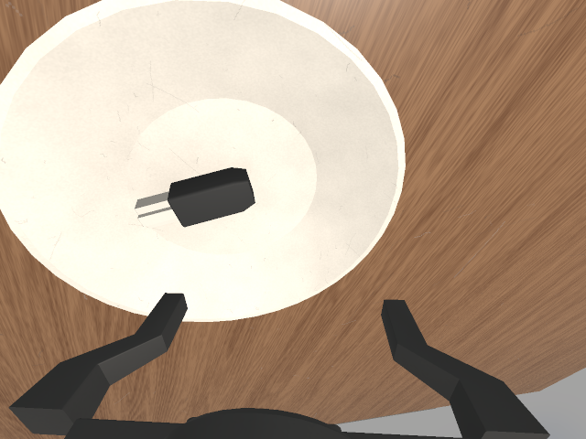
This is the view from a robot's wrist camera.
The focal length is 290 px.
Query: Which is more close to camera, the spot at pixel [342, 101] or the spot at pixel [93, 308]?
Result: the spot at pixel [342, 101]
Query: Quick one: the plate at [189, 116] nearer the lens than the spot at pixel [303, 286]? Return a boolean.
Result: true
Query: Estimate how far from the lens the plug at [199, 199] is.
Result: approximately 4.6 inches
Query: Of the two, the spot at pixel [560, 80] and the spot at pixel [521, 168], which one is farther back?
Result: the spot at pixel [521, 168]
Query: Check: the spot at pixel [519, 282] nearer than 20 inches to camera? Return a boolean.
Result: true
